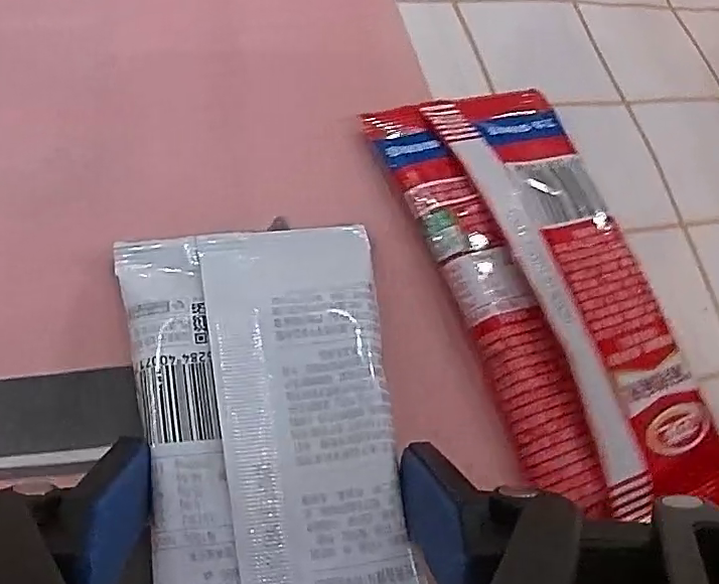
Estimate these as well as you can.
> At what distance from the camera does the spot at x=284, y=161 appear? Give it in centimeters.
20.5
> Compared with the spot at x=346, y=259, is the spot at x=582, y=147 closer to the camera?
no
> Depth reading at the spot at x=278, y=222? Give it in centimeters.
19.3
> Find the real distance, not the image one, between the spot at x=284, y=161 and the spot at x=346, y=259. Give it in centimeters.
4.8
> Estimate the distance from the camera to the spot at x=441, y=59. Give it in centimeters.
23.3
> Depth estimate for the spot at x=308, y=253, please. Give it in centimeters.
17.0
